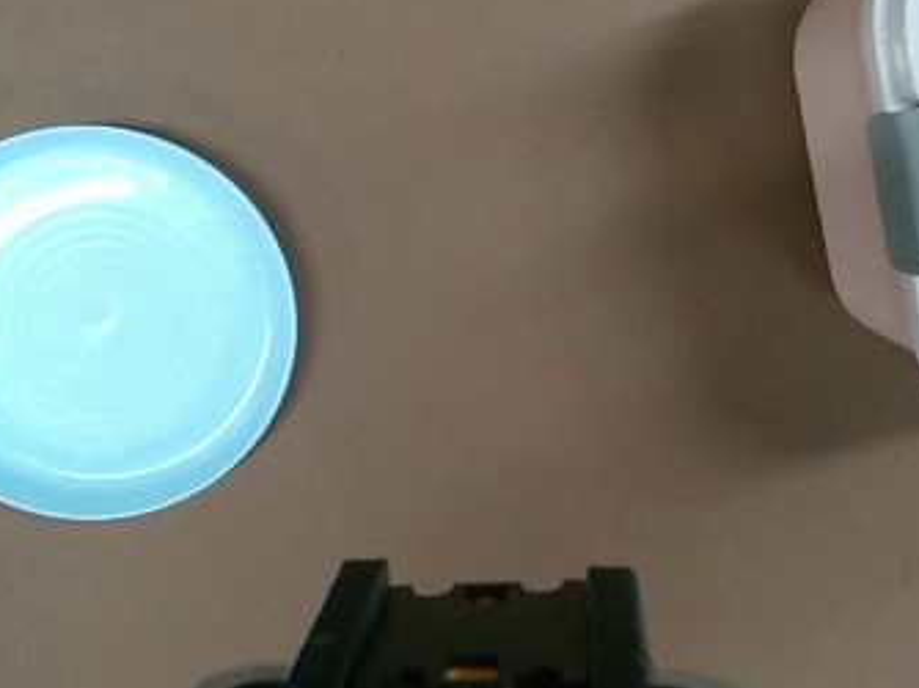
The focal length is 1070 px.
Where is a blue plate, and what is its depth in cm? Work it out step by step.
Pixel: (86, 317)
Edges: (86, 127), (86, 518)
Size in the image = 518 - 127 = 391 px
Physical size ≈ 18.4 cm
Depth = focal length * physical size / size in the image = 1070 * 18.4 / 391 = 50.4 cm
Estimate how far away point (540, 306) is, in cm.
55.0
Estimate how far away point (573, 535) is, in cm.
56.7
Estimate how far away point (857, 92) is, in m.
0.47
